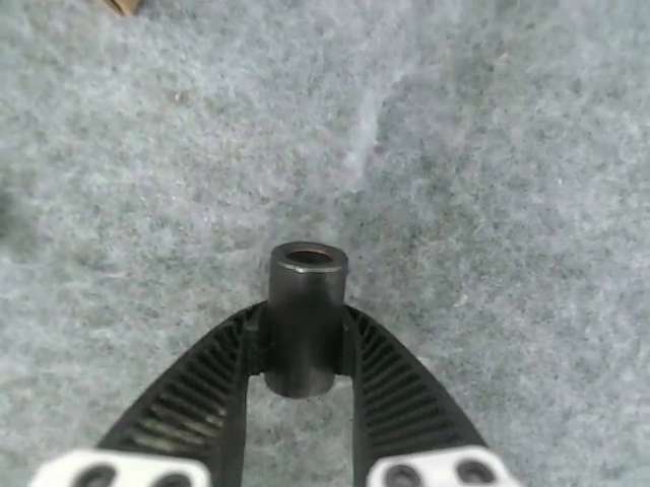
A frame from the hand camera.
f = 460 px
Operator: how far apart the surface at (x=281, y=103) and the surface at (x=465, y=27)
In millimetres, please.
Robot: 58
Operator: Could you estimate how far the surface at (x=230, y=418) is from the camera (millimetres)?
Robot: 86
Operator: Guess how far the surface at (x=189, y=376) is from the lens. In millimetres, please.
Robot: 95
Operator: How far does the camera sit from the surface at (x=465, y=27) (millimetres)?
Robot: 135
